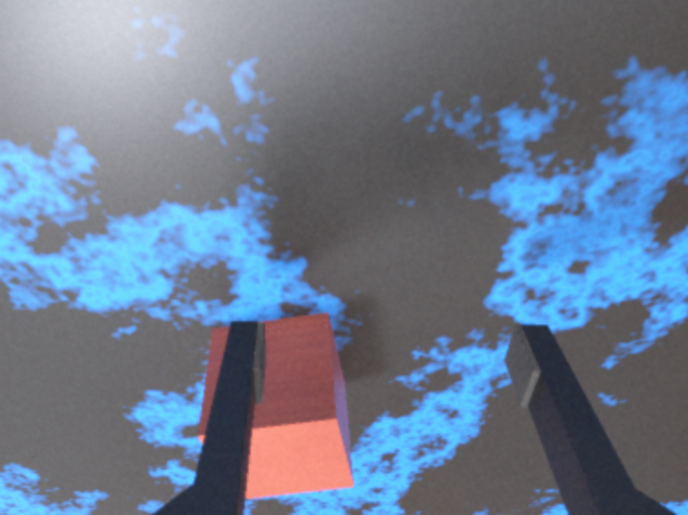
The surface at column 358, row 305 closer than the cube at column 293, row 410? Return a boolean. false
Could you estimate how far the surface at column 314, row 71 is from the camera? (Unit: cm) 12.0
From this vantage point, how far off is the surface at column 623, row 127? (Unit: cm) 13.6
